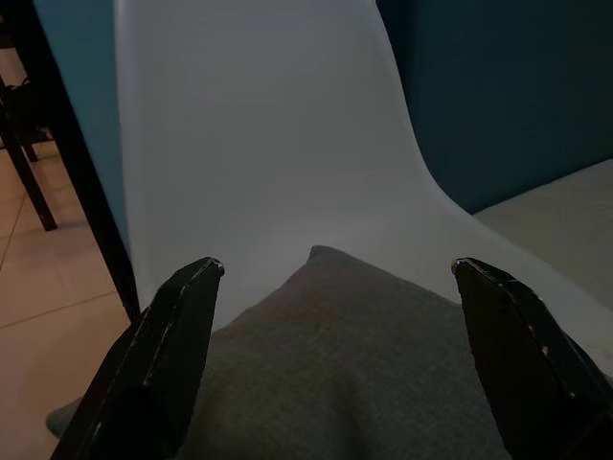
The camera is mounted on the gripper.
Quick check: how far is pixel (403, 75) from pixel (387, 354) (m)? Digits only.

0.392

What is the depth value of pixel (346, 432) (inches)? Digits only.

8.6

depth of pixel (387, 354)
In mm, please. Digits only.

265

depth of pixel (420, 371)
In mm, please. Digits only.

254

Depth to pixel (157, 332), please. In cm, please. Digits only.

7.4

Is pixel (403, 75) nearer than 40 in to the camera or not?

yes

